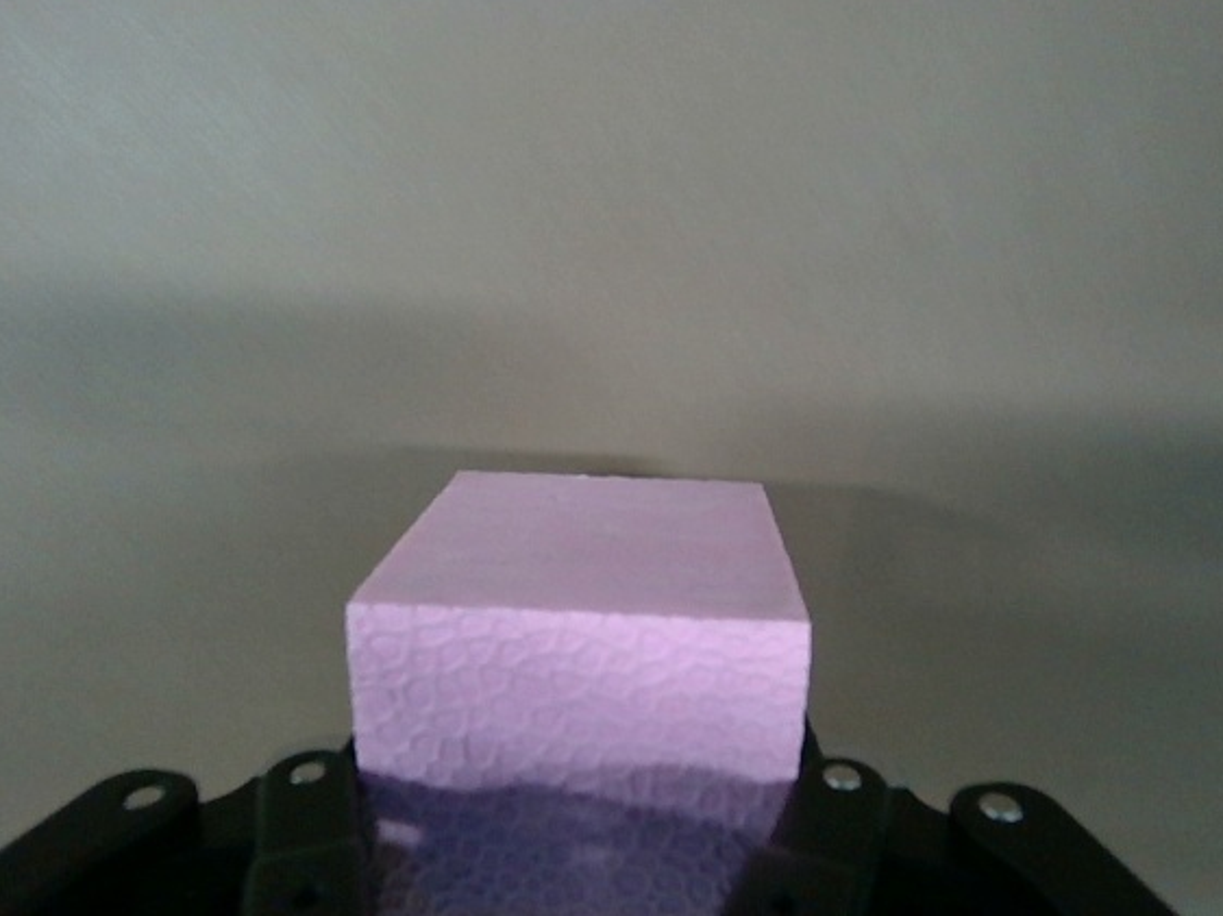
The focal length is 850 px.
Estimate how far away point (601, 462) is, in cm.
21.5
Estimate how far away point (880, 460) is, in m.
0.215
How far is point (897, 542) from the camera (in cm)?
21.8
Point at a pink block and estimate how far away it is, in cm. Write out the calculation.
Location: (584, 634)
Edges: (350, 633), (809, 651)
Size in pixels = √((809 - 350)² + (651 - 633)²) = 459 px
True size ≈ 5.9 cm
Distance = focal length · true size / size in pixels = 850 · 5.9 / 459 = 10.9 cm
